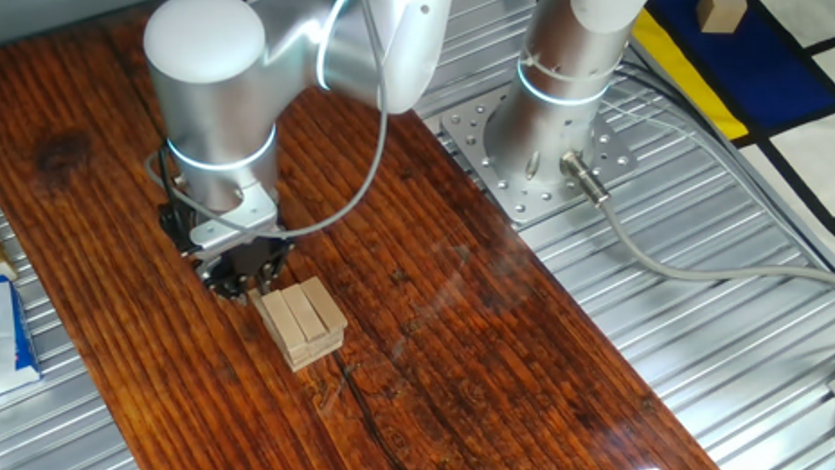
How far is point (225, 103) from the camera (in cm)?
67.8
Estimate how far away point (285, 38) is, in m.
0.684
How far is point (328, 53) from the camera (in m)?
0.720
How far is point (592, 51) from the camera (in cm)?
99.8
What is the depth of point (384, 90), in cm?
71.7
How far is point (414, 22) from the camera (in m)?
0.691
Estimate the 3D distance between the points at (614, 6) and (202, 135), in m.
0.515
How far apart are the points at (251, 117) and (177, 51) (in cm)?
9.9
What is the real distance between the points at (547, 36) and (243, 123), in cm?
48.0
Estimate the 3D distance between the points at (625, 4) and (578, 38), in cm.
6.7
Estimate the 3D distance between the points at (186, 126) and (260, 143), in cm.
7.2
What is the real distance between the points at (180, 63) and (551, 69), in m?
0.566
